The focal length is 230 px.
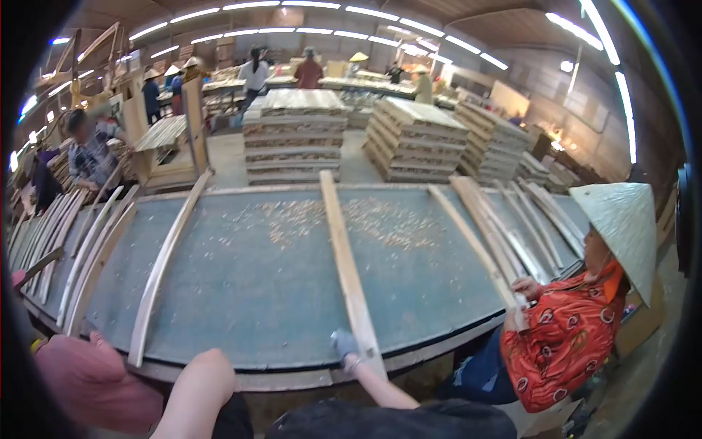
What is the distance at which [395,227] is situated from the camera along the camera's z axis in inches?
38.87

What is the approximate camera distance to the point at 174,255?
66.6 centimetres

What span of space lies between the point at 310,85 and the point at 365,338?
11.305 feet

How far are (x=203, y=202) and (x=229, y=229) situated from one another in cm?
23.5

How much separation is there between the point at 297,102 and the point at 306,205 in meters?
1.385

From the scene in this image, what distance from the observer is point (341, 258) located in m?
0.762

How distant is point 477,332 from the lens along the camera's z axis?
690 millimetres

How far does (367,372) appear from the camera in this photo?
1.342 feet

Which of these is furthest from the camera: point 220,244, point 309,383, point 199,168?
point 199,168

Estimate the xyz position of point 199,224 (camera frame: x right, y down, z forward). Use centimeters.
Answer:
(-65.1, 1.1, 80.8)

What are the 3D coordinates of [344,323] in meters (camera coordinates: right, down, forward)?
(-0.018, 0.303, 0.622)

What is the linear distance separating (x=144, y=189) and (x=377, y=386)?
7.733ft

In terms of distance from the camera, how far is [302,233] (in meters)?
0.883

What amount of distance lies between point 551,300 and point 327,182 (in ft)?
3.320

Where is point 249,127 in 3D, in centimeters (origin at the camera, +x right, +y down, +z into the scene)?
(-91.4, -85.2, 175.6)

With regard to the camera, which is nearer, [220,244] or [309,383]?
[309,383]

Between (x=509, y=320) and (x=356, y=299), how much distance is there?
0.464m

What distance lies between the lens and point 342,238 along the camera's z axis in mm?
827

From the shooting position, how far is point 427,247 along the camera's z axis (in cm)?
92.8

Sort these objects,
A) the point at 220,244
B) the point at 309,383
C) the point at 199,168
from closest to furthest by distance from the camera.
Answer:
1. the point at 309,383
2. the point at 220,244
3. the point at 199,168

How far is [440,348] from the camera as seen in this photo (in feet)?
1.982
